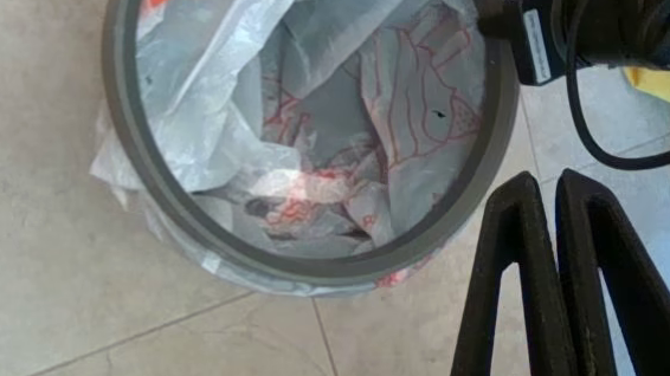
less depth (the spot at pixel <556, 120> vs the spot at pixel <120, 34>): the spot at pixel <120, 34>
the spot at pixel <430, 79> camera range: 545 mm
the spot at pixel <281, 302> depth: 766 mm
the spot at pixel <559, 5> or the spot at pixel <367, 341> in front: the spot at pixel <559, 5>
point-to-point distance the spot at pixel <559, 5>–the spot at pixel <264, 226>: 238 mm
the spot at pixel <264, 226> depth value: 524 mm
